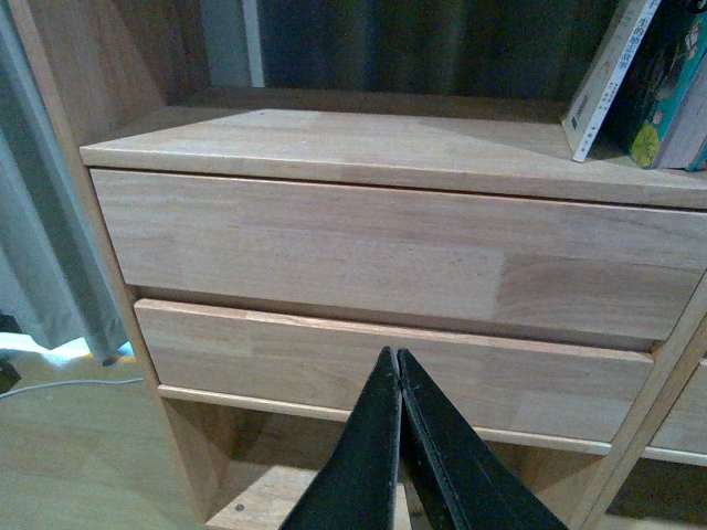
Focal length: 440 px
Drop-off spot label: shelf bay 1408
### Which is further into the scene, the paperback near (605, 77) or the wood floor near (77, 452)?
wood floor

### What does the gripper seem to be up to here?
Perhaps approaching the drawers; it isn't clear

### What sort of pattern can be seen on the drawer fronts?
They show a natural wood grain with fine streaks and slightly different tones from board to board.

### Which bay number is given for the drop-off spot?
Shelf bay 1408

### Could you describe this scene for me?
A light wooden cabinet stands on the floor, with two wide drawers, an open space beneath them and a shelf above. A few books lean at the right end of the shelf, and pale blue-grey fabric hangs to the left. Dark pointed gripper fingers reach in from the bottom of the view.

